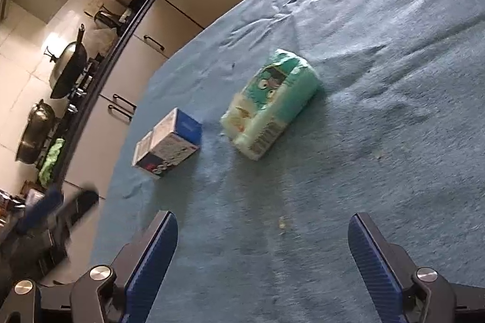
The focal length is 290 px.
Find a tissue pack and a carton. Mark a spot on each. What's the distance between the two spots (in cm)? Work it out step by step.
Tissue pack: pixel (272, 103), depth ≈ 19.5 cm
Carton: pixel (168, 143), depth ≈ 26.7 cm
Offset across the image ≈ 10.0 cm
Depth offset = 26.7 - 19.5 = 7.2 cm
Distance = √(offset across the image² + depth offset²) = √(10.0² + 7.2²) = 12.3 cm
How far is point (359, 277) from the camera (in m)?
0.121
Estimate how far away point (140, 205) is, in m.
0.317
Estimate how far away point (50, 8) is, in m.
1.249
